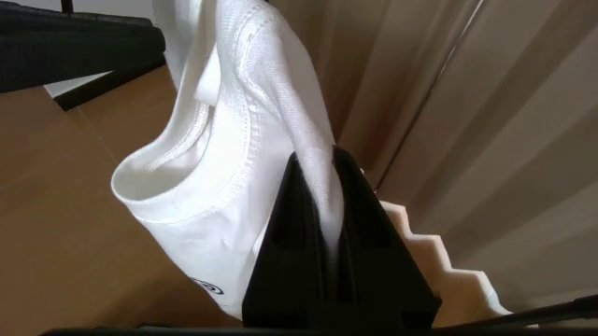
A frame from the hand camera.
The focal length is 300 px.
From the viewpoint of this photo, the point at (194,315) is 101.0 cm away.
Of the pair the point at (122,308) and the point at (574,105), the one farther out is the point at (122,308).
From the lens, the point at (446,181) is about 99.4 cm away.
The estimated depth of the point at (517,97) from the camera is 68.4 cm.
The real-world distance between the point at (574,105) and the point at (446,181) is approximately 42.9 cm.
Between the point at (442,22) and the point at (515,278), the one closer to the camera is the point at (442,22).
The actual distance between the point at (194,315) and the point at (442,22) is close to 113.0 cm.
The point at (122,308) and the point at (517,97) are 129.4 cm apart.
